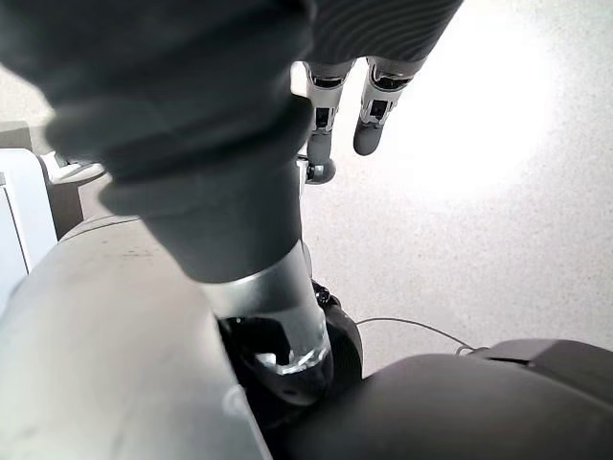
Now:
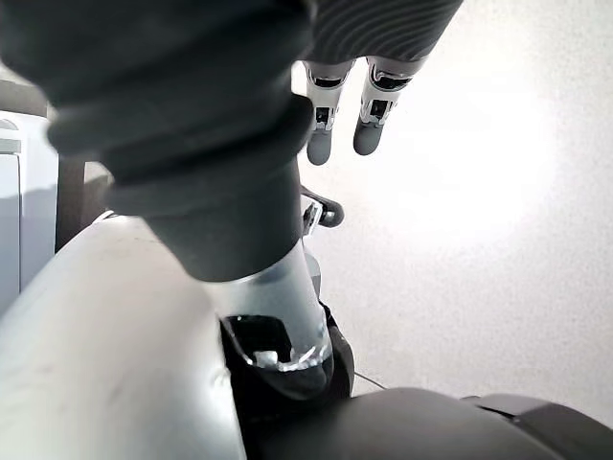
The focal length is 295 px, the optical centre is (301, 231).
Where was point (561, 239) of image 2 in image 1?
[573, 126]
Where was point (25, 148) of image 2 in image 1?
[9, 179]
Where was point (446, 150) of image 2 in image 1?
[423, 70]
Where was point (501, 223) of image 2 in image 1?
[502, 129]
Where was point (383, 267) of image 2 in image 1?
[390, 213]
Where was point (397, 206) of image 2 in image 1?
[388, 144]
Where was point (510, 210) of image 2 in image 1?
[508, 112]
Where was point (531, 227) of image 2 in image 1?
[536, 123]
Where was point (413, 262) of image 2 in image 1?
[419, 198]
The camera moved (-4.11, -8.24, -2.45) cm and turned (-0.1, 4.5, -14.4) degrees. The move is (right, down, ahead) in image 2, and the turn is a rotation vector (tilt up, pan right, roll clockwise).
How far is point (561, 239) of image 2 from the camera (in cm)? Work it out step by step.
Same point in image 1: (573, 126)
Lens distortion: small
With the camera's turn undone = (573, 126) rotated by (0.1, -4.5, 14.4) degrees = (549, 196)
Shift in y = 196 - 239 = -43 px
Pixels from centre = 196 - 231 = -35 px
Depth = (focal length * move down - pixels from centre * move ahead) / shift = (295 * (-8.24) - (-35) * (-2.45)) / (-43) = (-2430.8 - 85.75) / (-43) = -2516.55 / (-43) = 58.5 cm
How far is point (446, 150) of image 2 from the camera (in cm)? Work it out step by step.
Same point in image 1: (423, 70)
Lens distortion: small
With the camera's turn undone = (423, 70) rotated by (0.1, -4.5, 14.4) degrees = (432, 106)
Shift in y = 106 - 150 = -44 px
Pixels from centre = 106 - 231 = -125 px
Depth = (focal length * move down - pixels from centre * move ahead) / shift = (295 * (-8.24) - (-125) * (-2.45)) / (-44) = (-2430.8 - 306.25) / (-44) = -2737.05 / (-44) = 62.2 cm
